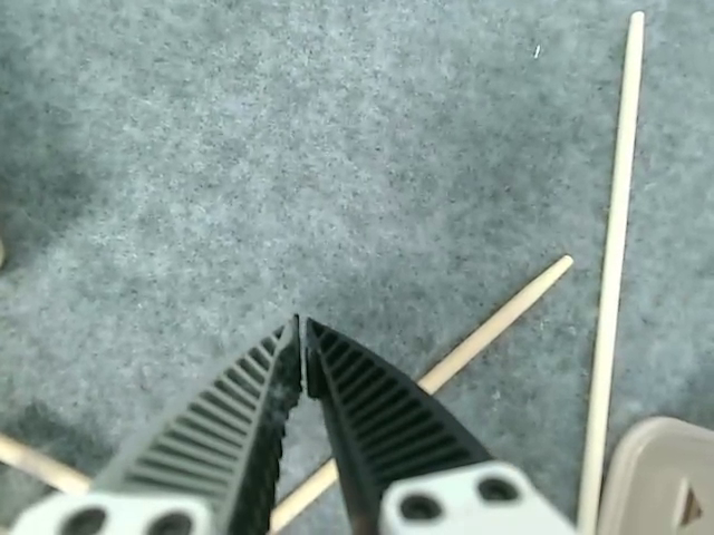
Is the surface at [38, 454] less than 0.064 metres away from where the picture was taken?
No.
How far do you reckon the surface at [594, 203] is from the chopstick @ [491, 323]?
0.058 metres.
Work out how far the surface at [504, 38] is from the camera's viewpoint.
0.175 metres.
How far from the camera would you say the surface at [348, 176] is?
0.162 metres.
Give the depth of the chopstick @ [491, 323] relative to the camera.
0.163 metres.
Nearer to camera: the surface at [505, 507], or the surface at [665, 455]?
The surface at [505, 507].
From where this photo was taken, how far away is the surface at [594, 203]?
0.176 metres.
